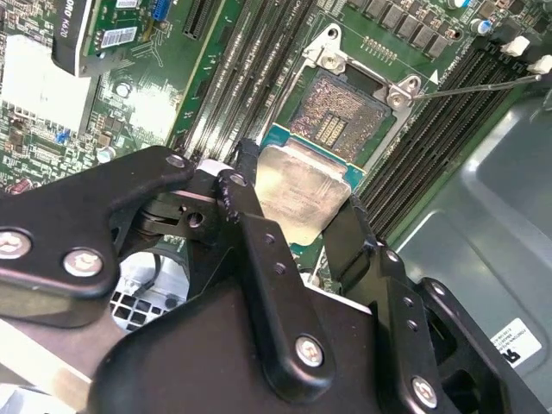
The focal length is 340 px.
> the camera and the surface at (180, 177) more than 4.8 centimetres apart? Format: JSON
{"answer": true}
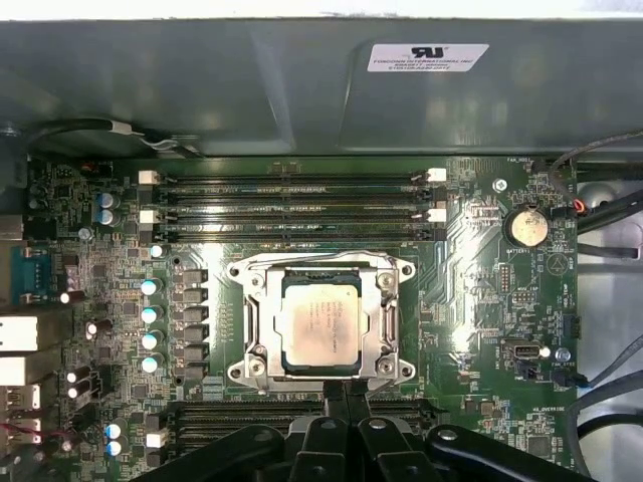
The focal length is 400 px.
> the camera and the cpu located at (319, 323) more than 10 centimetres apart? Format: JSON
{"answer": true}
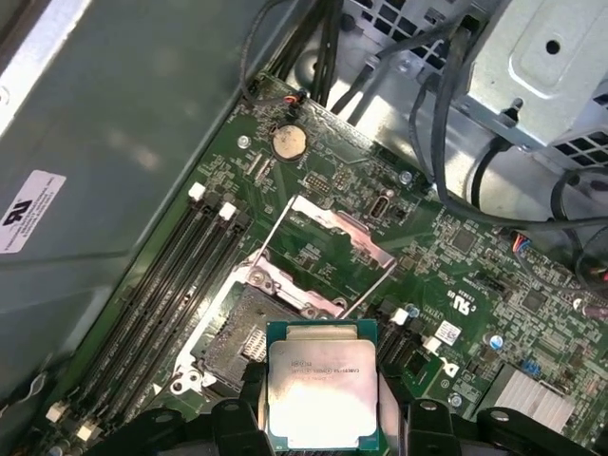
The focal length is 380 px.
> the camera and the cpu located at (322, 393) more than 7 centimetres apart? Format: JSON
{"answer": true}
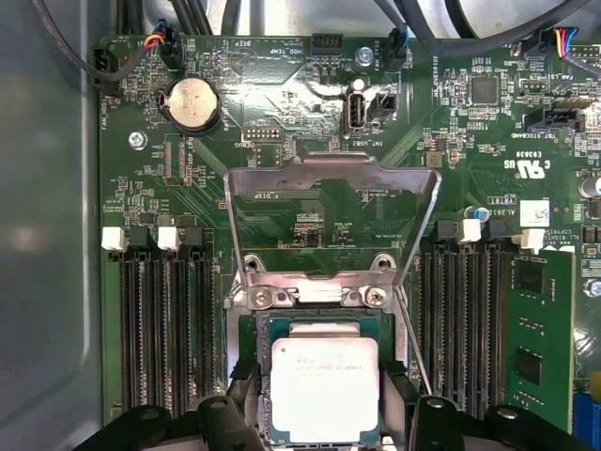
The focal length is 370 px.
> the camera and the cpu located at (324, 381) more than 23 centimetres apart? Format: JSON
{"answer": false}
